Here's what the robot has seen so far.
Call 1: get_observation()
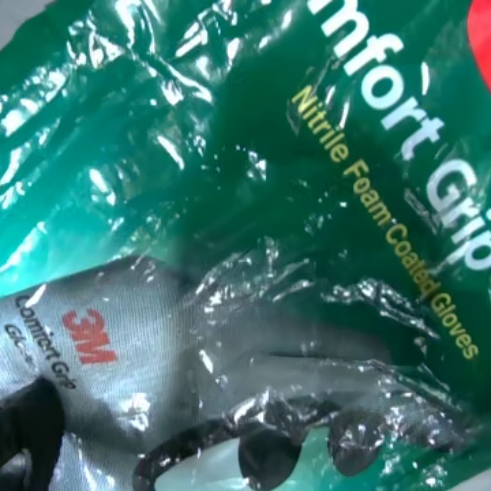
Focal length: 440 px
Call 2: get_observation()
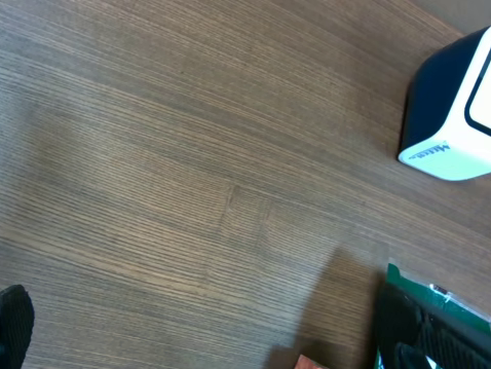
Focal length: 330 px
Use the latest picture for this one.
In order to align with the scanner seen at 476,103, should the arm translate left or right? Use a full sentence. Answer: Relative to the end effector, the scanner seen at 476,103 falls on the right.
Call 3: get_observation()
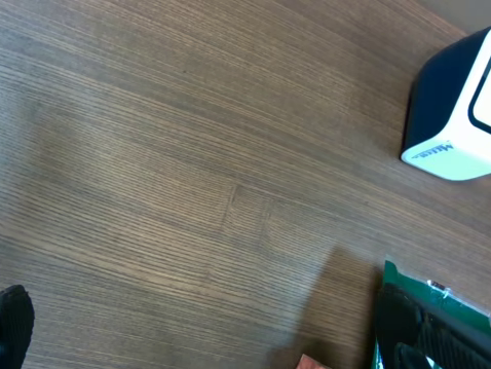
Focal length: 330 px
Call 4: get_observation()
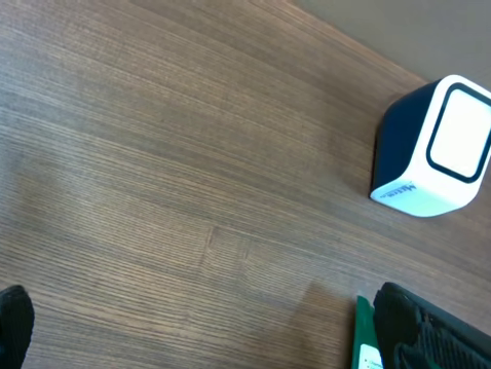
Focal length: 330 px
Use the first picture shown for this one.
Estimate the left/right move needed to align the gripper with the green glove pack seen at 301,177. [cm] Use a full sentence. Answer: To line the gripper up with the green glove pack seen at 301,177, it needs to move 0.3 centimeters to the right.
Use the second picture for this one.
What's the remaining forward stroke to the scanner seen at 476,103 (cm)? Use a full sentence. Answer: Measured along the approach axis, the fingertips are short of the scanner seen at 476,103 by 21.7 centimeters.
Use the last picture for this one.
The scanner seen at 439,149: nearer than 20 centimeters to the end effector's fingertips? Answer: no
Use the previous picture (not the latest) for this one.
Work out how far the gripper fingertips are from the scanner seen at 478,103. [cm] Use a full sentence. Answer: Distance from the claw tips to the scanner seen at 478,103 is estimated at 31.8 centimeters.
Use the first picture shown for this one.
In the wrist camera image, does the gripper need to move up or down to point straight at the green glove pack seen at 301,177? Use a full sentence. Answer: From the wrist cam's viewpoint, getting the tool on the green glove pack seen at 301,177 means going up.
